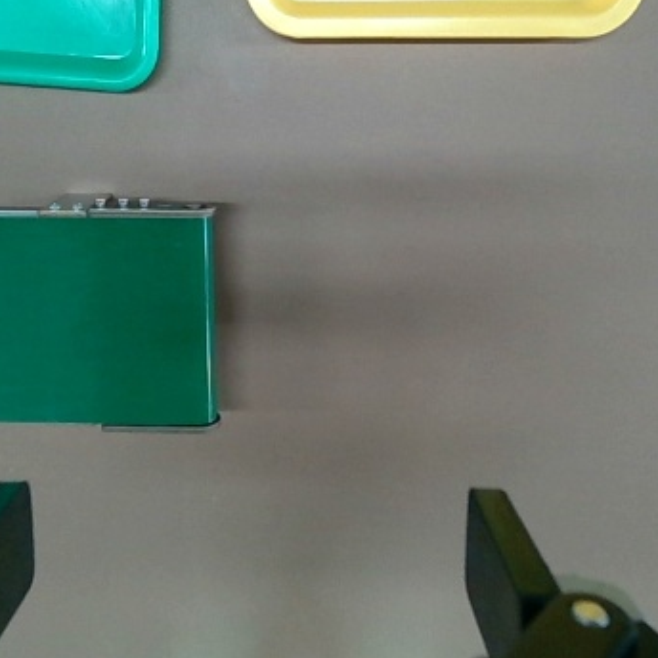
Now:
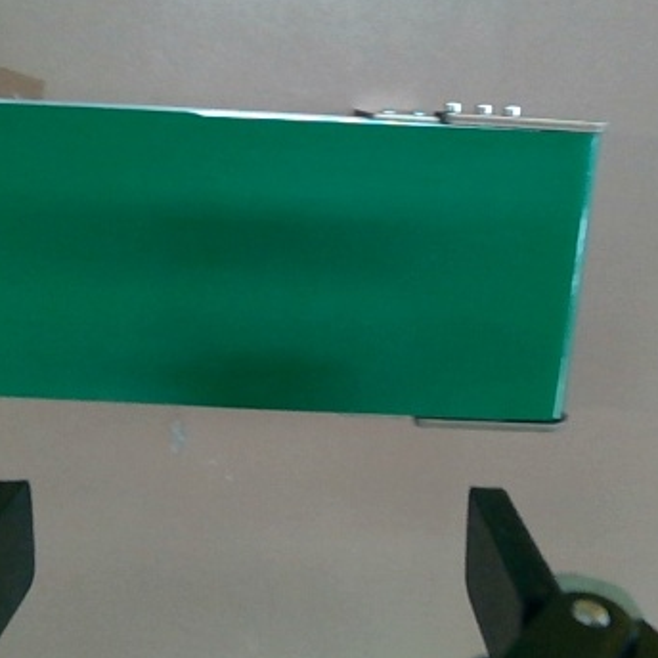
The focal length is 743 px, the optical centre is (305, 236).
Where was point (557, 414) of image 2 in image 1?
[211, 419]
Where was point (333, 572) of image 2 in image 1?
[102, 537]
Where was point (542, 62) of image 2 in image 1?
[202, 152]
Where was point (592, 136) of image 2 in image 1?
[202, 220]
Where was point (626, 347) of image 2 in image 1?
[300, 361]
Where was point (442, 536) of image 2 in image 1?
[181, 507]
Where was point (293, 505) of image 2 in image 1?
[64, 487]
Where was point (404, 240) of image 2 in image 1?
[75, 299]
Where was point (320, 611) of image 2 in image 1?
[97, 566]
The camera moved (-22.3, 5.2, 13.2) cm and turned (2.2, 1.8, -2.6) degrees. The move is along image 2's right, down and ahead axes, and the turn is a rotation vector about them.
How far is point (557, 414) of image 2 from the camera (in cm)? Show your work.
In image 1: (211, 419)
Lens distortion: small
Corrected for the turn = (211, 419) rotated by (-2.2, -1.8, 2.6) degrees = (177, 445)
Shift in x = 177 - 557 = -380 px
Pixels from centre = 177 - 305 = -128 px
Depth = (focal length * move right - pixels from centre * move ahead) / shift = (743 * (-22.3) - (-128) * 13.2) / (-380) = (-16568.9 - (-1689.6)) / (-380) = -14879.3 / (-380) = 39.2 cm
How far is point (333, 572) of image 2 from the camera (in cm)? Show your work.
In image 1: (102, 537)
Lens distortion: small
Corrected for the turn = (102, 537) rotated by (-2.2, -1.8, 2.6) degrees = (59, 563)
Shift in x = 59 - 333 = -274 px
Pixels from centre = 59 - 305 = -246 px
Depth = (focal length * move right - pixels from centre * move ahead) / shift = (743 * (-22.3) - (-246) * 13.2) / (-274) = (-16568.9 - (-3247.2)) / (-274) = -13321.7 / (-274) = 48.6 cm
